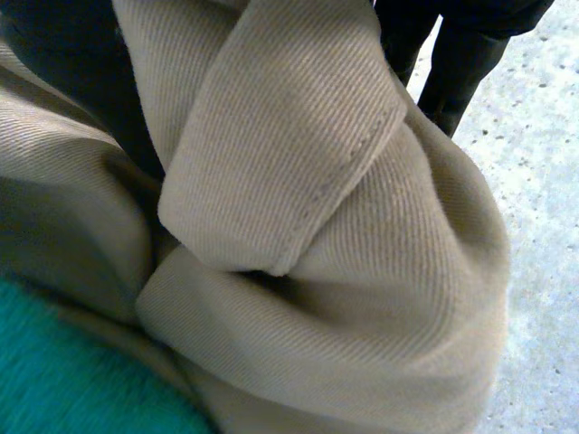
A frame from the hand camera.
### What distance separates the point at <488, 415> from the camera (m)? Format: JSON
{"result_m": 0.411}

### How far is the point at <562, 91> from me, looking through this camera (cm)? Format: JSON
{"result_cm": 48.4}

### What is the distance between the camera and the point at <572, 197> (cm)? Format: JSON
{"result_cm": 45.5}

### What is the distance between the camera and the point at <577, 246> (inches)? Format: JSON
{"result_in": 17.4}

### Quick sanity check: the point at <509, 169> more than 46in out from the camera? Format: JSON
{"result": false}

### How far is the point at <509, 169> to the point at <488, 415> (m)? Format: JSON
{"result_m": 0.305}

